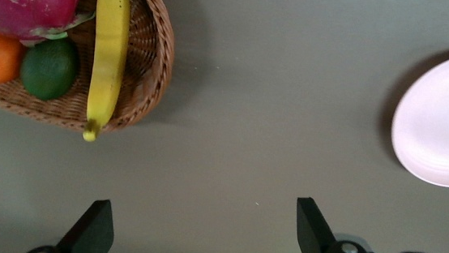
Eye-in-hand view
[request] The banana at (113, 8) is to the right of the end effector, true? Reply YES or NO.
[reply] NO
[request] Left or right of the claw is the plate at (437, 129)?
[reply] right
[request] Tell me the distance between the camera and the banana at (113, 8).
[reply] 35.1 cm
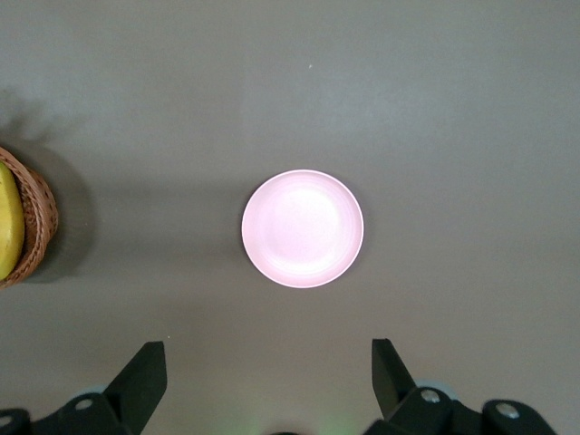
[request] The pink plate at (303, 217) is to the right of the end effector, true? Reply YES or NO.
[reply] YES
[request] Tell me the distance between the camera and the pink plate.
[reply] 58.1 cm
